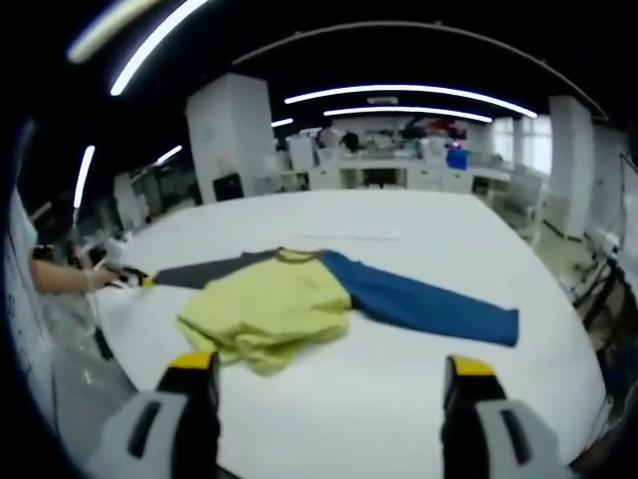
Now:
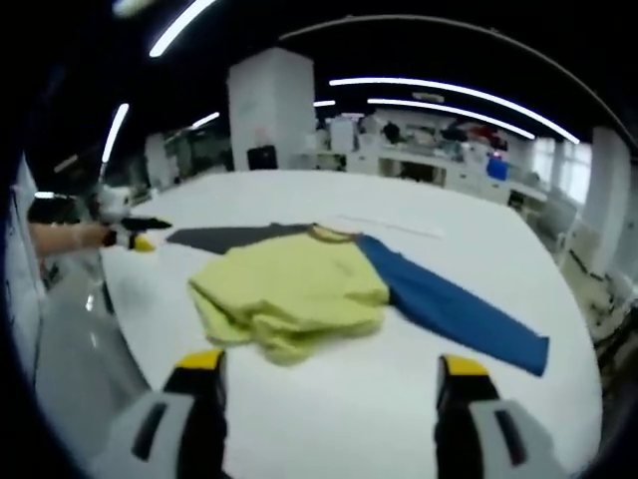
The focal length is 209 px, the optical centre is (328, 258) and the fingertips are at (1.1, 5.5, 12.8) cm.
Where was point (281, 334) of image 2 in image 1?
[261, 348]
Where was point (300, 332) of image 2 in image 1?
[275, 344]
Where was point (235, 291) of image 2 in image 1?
[218, 319]
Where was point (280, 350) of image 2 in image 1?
[262, 362]
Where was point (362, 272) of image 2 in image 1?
[326, 285]
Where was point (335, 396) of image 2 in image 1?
[313, 394]
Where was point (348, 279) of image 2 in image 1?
[313, 293]
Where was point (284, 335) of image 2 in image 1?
[263, 349]
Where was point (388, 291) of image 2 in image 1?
[349, 298]
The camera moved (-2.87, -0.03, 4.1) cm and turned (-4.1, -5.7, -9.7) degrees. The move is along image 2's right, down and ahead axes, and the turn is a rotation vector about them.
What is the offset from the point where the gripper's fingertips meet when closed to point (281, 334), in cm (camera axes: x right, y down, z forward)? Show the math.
Match in image 1: (261, 348)
Lens distortion: too large to triangulate
Depth by eye ~ 23.1 cm
Right of the camera ~ -5.5 cm
Down from the camera ~ 8.9 cm
From the fingertips = (right, down, depth) - fingertips = (-5.5, 8.9, 23.1) - (1.1, 5.5, 12.8) = (-6.6, 3.4, 10.3) cm
Between the fingers? no
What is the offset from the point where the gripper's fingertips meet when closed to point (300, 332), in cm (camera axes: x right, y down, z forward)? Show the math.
Match in image 1: (275, 344)
Lens distortion: too large to triangulate
Depth by eye ~ 25.4 cm
Right of the camera ~ -3.6 cm
Down from the camera ~ 9.5 cm
From the fingertips = (right, down, depth) - fingertips = (-3.6, 9.5, 25.4) - (1.1, 5.5, 12.8) = (-4.7, 4.0, 12.6) cm
Between the fingers? no
